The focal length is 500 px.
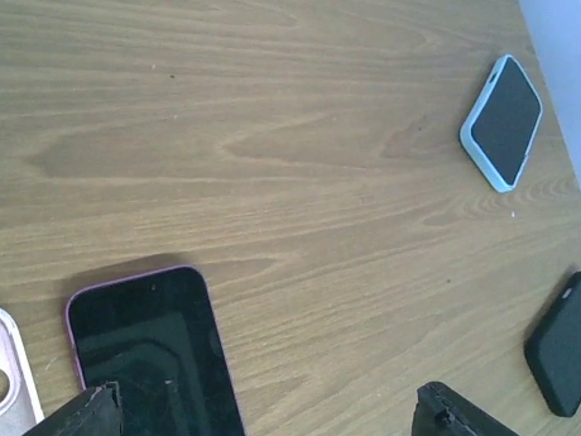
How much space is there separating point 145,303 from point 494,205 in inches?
13.53

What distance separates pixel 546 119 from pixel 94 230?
51.5 centimetres

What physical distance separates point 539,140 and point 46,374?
524mm

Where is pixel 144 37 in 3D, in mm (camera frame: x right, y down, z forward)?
(-83, -102, 279)

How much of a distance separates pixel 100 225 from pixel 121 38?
0.352 feet

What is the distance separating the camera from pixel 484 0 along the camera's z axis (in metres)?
0.547

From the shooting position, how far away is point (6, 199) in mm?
214

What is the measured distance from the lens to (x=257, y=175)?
0.303m

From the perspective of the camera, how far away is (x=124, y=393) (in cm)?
21.5

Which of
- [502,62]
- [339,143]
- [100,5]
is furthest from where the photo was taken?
[502,62]

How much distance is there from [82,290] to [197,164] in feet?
0.322

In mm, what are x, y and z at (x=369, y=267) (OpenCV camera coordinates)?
(53, 34, 342)

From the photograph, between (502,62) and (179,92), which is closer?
(179,92)

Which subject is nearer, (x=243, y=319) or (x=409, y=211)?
(x=243, y=319)

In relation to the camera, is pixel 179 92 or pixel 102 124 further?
pixel 179 92

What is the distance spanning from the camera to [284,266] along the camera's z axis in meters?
0.298

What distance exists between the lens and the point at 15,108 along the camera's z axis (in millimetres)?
226

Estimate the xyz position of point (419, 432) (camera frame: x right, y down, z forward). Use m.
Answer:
(0.024, 0.041, 0.093)

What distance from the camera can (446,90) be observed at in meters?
0.456

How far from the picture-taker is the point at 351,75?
382 mm

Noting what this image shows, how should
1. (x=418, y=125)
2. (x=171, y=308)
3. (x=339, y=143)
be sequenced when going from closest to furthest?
(x=171, y=308) < (x=339, y=143) < (x=418, y=125)

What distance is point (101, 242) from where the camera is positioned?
235 millimetres
